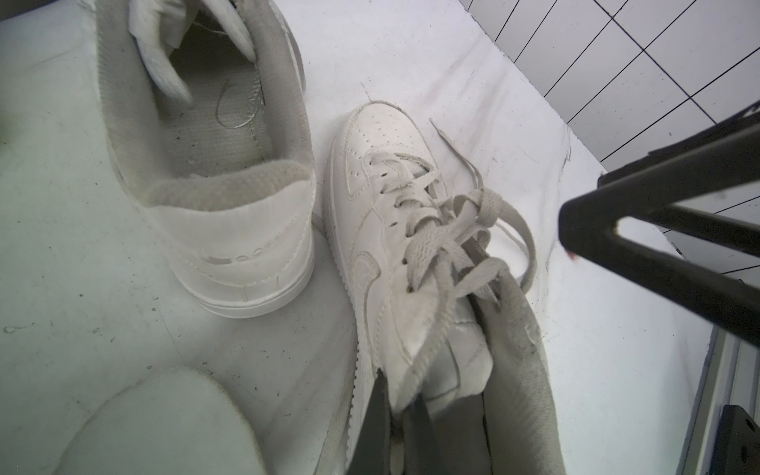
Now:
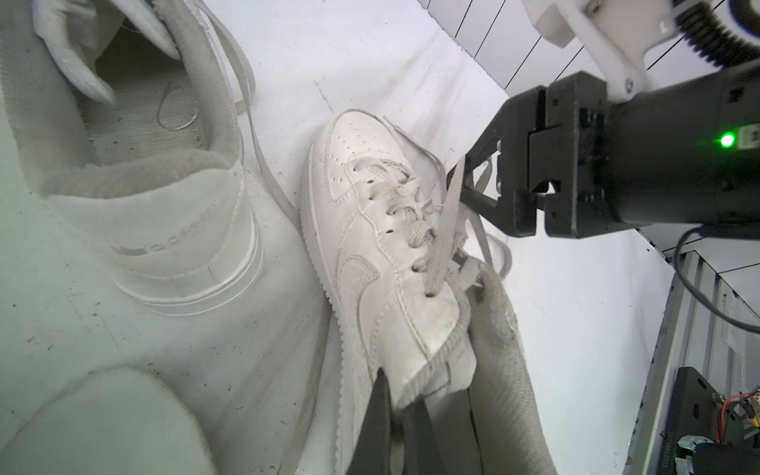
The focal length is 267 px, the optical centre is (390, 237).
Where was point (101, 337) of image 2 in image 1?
[160, 333]
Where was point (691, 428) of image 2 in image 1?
[738, 472]
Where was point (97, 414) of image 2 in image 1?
[156, 411]
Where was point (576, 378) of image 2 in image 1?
[618, 407]
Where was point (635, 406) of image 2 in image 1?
[679, 442]
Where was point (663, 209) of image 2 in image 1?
moved
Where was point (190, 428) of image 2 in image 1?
[241, 431]
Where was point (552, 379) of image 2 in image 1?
[593, 407]
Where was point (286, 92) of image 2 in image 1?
[334, 93]
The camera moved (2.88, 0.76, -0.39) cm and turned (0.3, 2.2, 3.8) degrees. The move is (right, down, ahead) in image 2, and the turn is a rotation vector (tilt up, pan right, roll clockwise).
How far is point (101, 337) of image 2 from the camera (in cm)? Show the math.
Same point in image 1: (160, 333)
Lens distortion: small
Without the rotation = (160, 333) rotated by (-0.3, -2.2, -3.8) degrees = (148, 354)
Disparity in x = 148 − 101 = 47 px
Pixels from centre = 148 − 390 = -242 px
Depth = (focal length × move right − pixels from centre × move ahead) ÷ disparity = (267 × 2.88 − (-242) × (-0.39)) ÷ 47 = (768.96 − 94.38) ÷ 47 = 674.58 ÷ 47 = 14.4 cm
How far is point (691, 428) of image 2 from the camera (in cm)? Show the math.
Same point in image 1: (738, 472)
Lens distortion: small, but non-square pixels can throw off triangulation
Depth by eye ≈ 24.7 cm
